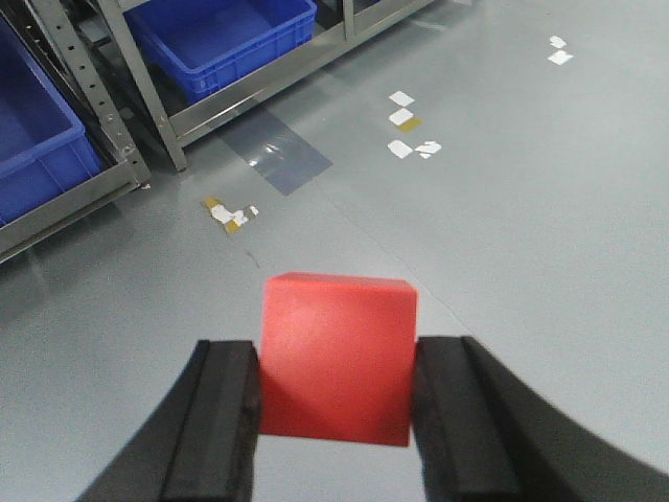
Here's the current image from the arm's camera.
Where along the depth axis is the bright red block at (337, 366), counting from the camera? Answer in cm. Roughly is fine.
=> It's roughly 11 centimetres from the lens.
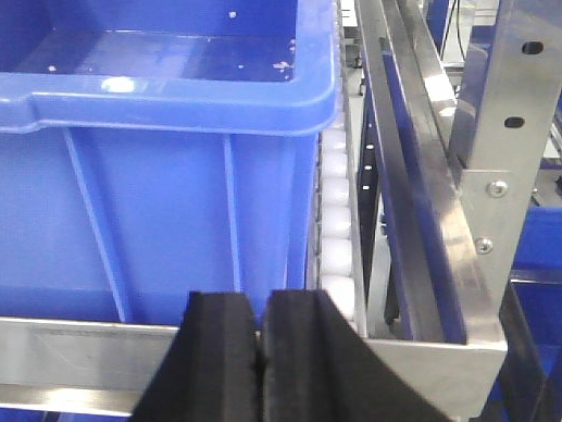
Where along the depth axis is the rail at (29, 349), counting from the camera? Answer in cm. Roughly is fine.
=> It's roughly 31 centimetres from the lens.
